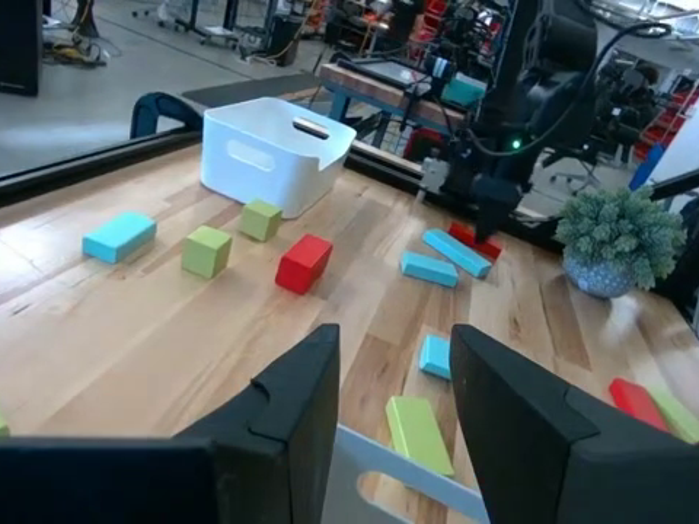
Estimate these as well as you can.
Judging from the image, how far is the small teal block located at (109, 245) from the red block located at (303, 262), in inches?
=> 6.0 in
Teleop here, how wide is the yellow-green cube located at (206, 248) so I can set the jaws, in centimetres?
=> 3.7 cm
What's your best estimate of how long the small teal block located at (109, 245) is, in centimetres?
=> 5.8 cm
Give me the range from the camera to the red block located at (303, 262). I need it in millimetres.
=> 405 mm
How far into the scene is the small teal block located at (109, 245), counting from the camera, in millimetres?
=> 362 mm
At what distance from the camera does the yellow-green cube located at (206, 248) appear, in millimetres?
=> 380 mm
